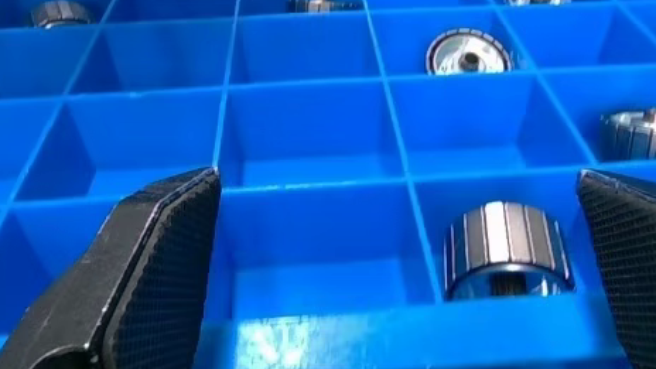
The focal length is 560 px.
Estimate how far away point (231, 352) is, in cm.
9.7
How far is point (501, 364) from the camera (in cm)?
9.6
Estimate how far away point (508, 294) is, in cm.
13.5
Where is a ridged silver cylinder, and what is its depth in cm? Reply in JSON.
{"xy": [504, 249], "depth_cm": 13.6}
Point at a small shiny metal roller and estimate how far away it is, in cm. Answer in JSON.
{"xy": [651, 133], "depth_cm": 17.8}
